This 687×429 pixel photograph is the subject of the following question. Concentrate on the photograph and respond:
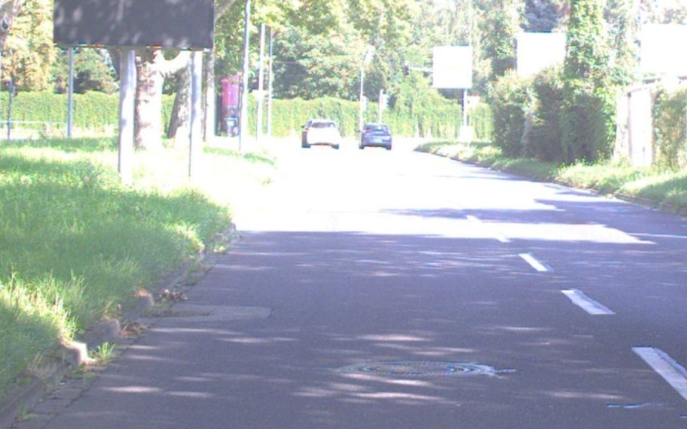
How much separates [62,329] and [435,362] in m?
2.32

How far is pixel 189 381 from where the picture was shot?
47.3ft

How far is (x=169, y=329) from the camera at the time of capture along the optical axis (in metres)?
17.7

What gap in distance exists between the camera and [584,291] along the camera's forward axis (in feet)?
72.0

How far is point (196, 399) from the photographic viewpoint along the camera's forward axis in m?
13.5

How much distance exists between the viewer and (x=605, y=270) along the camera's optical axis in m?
24.9

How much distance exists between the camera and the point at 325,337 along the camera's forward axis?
17.3 metres

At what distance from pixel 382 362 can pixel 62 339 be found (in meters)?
2.20

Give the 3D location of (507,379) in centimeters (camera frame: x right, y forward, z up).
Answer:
(93, 1464, -93)

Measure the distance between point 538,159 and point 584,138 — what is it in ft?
35.8

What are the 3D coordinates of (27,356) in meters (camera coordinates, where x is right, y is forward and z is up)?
(-1.63, 13.42, -0.73)

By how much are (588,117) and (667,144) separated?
9112 millimetres

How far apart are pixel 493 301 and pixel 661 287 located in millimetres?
2656

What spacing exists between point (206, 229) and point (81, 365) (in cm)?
1175

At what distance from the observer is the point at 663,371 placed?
15079 mm

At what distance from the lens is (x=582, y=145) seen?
7365cm

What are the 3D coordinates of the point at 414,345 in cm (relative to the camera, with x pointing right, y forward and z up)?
(46, 1673, -84)

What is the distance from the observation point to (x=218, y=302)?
20.3 metres
